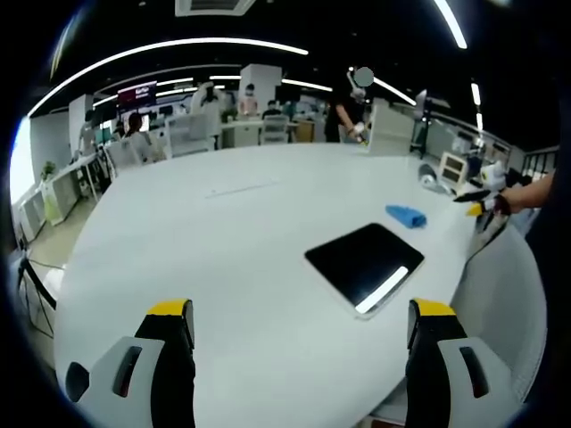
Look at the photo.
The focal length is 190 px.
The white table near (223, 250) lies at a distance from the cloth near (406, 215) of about 0.471 m.
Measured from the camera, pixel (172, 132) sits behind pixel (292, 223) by 1.003 m.
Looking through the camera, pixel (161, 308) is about 0.076 m away.
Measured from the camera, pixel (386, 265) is 0.324 m away.
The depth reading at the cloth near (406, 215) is 0.468 m.
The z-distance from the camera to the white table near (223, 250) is 0.336 m.
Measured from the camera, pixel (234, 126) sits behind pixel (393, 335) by 2.472 m.
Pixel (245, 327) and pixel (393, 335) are 0.207 m apart.
